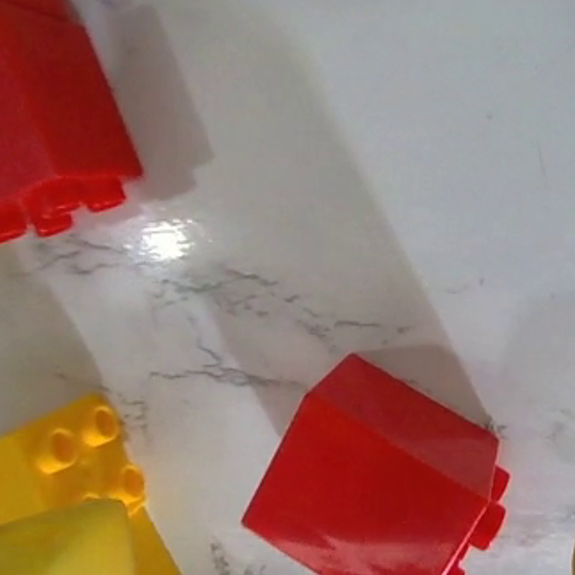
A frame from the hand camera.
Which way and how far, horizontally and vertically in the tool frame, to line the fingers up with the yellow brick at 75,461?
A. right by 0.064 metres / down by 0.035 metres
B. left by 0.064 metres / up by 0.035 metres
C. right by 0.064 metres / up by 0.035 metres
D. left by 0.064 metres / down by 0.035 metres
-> D. left by 0.064 metres / down by 0.035 metres
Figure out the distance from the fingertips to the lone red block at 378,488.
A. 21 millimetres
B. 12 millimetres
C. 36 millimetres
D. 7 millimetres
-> C. 36 millimetres
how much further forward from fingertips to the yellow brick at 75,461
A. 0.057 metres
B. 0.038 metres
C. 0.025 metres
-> A. 0.057 metres
